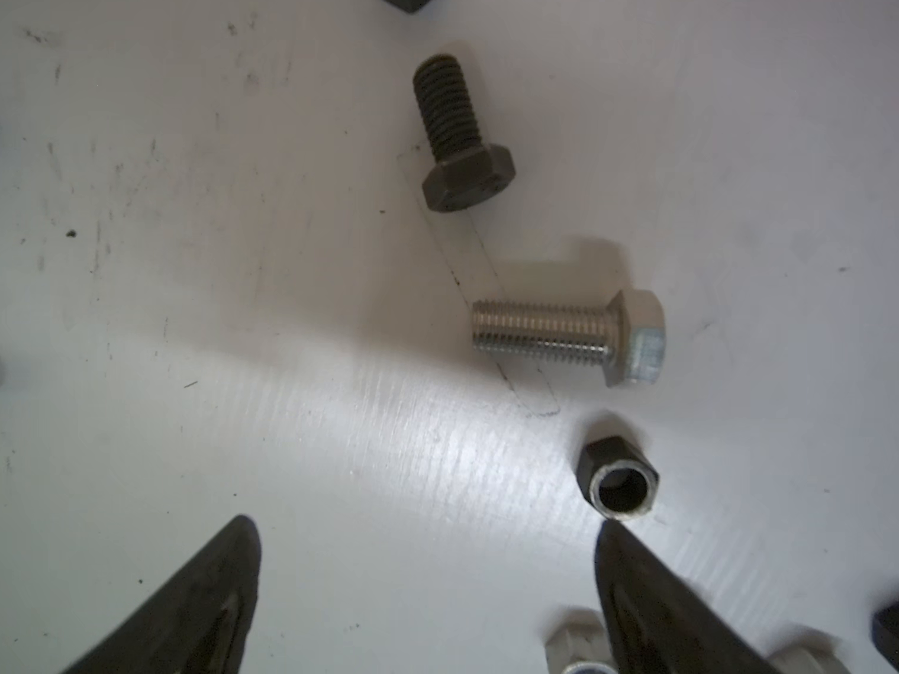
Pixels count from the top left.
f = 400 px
Q: Toward the black screw at (460,136): must the black nut at (619,483) shift left or right in the frame?
A: Left
Q: In this gripper-camera shot, is the silver screw at (568,338) positioned more than 100 millimeters from the fingertips, measured point to point? Return a boolean.
A: False
Q: Down or up: in the picture, where is the black screw at (460,136) compared with the black nut at (619,483)?
A: Up
Q: Would 43 millimeters of travel straight ahead put the fingertips short of the black nut at (619,483)? Return a boolean.
A: False
